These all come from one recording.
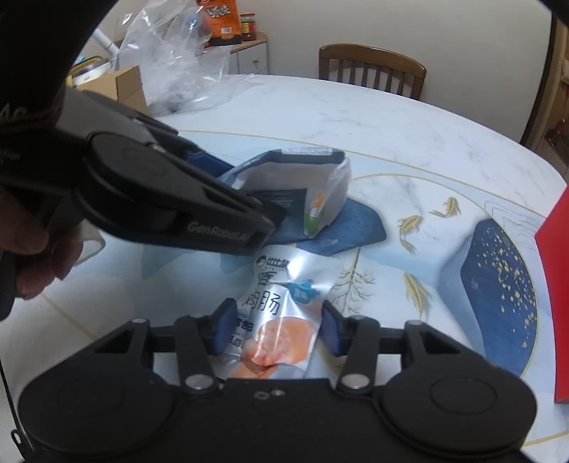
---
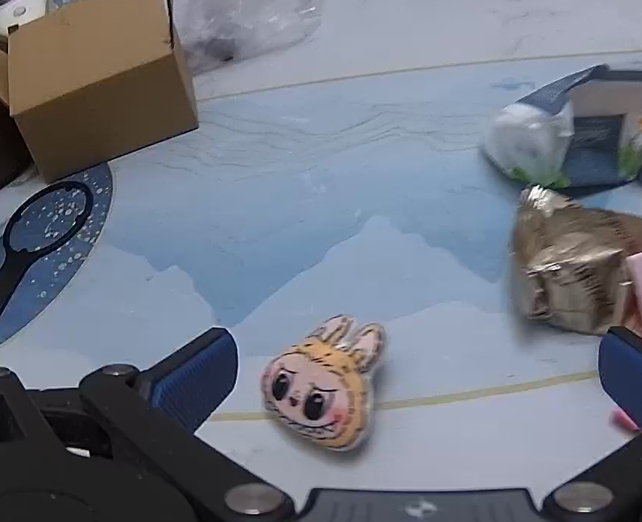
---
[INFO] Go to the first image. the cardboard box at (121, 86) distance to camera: 0.283 m.
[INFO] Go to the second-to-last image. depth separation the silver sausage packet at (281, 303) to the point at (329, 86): 0.335 m.
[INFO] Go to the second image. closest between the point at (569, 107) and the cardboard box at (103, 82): The point at (569, 107).
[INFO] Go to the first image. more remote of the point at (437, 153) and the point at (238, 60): The point at (238, 60).
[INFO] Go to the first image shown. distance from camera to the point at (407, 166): 0.283 m.
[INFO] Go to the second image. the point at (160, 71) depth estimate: 0.390 m.
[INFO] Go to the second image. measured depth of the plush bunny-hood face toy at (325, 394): 0.224 m.
